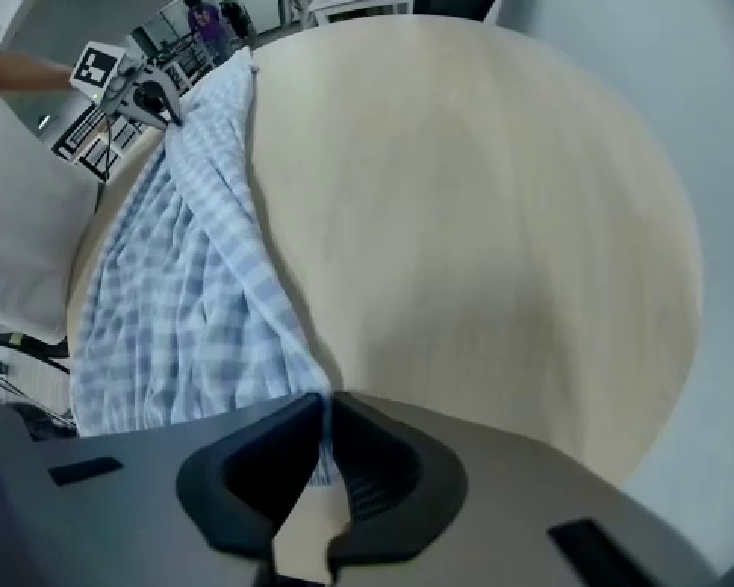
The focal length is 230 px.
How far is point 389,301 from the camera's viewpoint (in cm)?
12.3

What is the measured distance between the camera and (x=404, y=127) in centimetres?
17.0

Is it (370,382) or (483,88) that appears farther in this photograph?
(483,88)

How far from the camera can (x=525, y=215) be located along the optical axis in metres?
0.13

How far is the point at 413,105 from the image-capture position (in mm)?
183

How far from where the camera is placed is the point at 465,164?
0.493 ft

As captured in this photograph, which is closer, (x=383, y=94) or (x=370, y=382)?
(x=370, y=382)

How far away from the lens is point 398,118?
176mm

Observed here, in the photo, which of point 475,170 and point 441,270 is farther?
point 475,170

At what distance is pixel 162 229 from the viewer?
0.16m

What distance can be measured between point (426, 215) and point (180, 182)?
0.24 meters

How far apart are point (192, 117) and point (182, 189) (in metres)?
0.20

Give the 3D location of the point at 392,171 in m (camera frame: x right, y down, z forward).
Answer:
(0.020, -0.087, 0.153)

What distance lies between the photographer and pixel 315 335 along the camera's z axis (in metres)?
0.12

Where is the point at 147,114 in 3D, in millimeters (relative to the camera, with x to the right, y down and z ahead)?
(-333, -284, 195)

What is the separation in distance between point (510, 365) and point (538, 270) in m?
0.06

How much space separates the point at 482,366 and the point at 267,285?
4.90 inches

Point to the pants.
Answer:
(189, 289)
